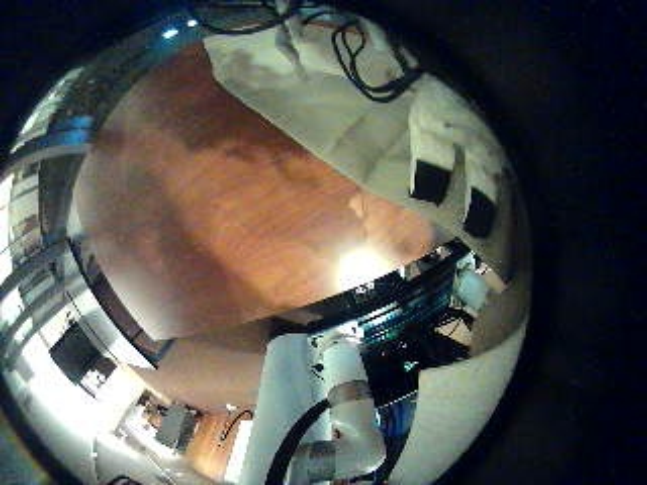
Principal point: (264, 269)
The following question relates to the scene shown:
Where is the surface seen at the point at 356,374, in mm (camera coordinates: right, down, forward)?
(191, 217, 236)

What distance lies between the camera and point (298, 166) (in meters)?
0.168

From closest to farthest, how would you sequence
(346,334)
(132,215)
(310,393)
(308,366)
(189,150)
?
(189,150), (132,215), (346,334), (310,393), (308,366)

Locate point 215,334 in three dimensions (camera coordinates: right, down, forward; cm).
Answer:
(-49.3, 67.8, 144.5)

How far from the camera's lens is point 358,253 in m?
0.202

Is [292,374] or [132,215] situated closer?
[132,215]

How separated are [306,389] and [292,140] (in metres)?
1.071

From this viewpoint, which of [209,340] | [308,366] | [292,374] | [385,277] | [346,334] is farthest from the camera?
[209,340]

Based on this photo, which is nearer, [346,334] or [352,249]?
[352,249]

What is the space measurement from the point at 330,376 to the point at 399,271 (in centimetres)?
53.5

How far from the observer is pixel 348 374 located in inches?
9.53

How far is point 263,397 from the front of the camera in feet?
2.490

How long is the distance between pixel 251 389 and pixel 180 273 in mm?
2473

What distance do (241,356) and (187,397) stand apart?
3233 mm

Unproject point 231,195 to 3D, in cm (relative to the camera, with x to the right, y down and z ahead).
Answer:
(-4.4, -10.4, 19.7)

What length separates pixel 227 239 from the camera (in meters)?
0.225

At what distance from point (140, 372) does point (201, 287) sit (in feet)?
17.420

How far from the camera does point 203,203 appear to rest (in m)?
0.207

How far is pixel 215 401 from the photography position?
2.533 metres

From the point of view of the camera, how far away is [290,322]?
1.224 meters

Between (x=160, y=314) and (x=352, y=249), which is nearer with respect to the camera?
(x=352, y=249)

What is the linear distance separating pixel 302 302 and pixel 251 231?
0.144m

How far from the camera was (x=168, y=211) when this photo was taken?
0.219 meters
